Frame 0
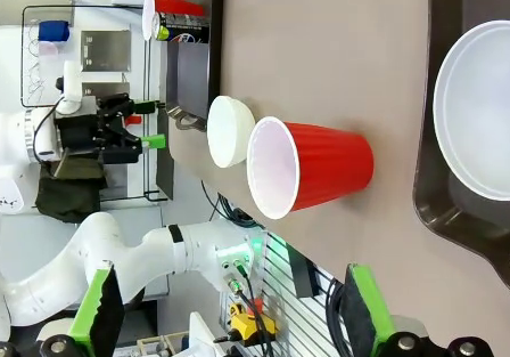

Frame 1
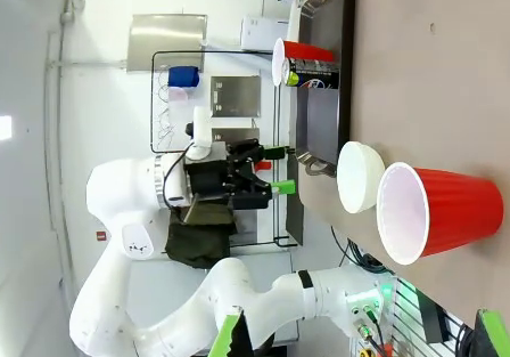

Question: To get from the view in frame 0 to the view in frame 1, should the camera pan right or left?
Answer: left

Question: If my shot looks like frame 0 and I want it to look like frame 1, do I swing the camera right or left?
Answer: left

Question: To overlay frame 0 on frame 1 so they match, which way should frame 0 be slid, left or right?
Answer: right

